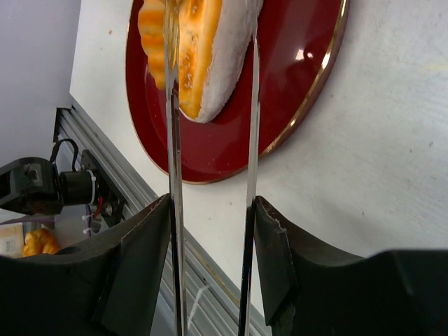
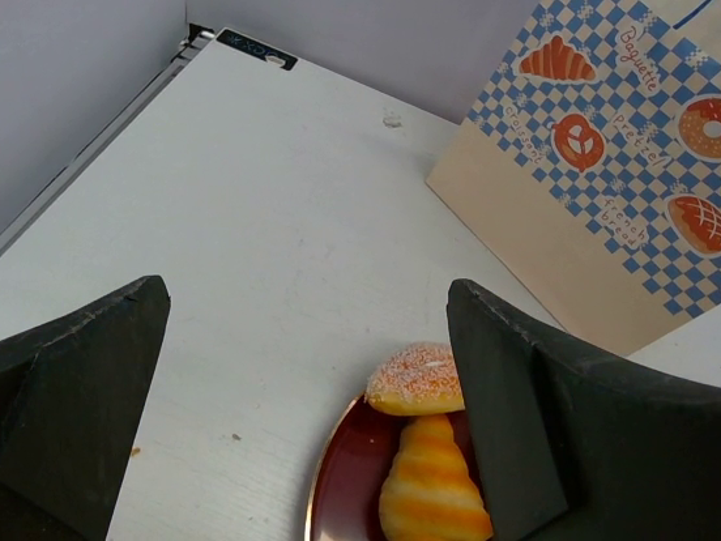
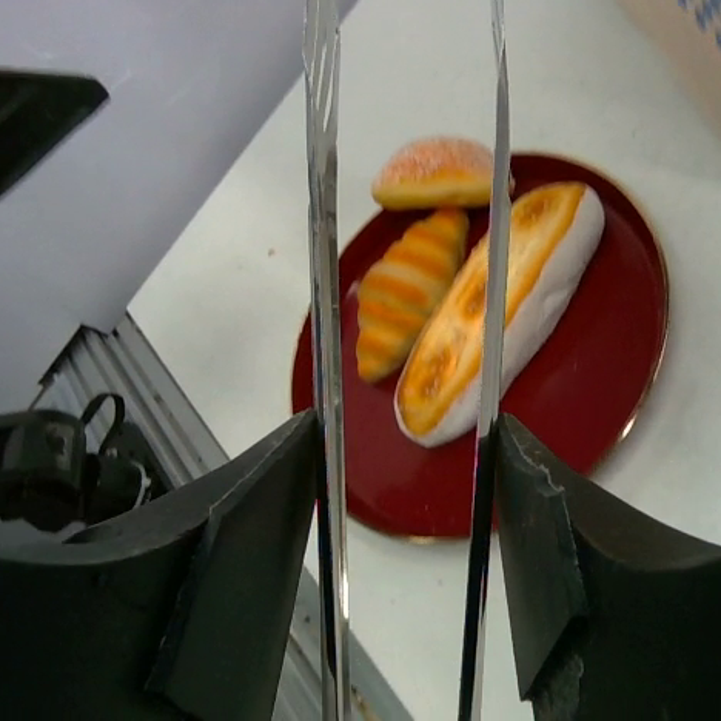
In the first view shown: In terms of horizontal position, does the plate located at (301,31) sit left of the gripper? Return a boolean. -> false
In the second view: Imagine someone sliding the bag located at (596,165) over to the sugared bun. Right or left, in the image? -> left
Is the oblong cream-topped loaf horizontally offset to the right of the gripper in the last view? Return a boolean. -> true
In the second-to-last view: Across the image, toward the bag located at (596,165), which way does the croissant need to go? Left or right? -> right
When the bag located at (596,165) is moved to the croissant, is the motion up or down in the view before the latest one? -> down
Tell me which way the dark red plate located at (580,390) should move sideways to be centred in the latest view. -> left
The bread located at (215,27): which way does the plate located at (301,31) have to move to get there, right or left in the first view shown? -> left
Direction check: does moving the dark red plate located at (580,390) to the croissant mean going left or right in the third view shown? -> left
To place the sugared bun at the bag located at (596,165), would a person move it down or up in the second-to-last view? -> up
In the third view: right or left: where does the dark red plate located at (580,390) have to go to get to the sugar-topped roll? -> left
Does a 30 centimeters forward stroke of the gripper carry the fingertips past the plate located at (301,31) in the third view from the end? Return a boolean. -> true
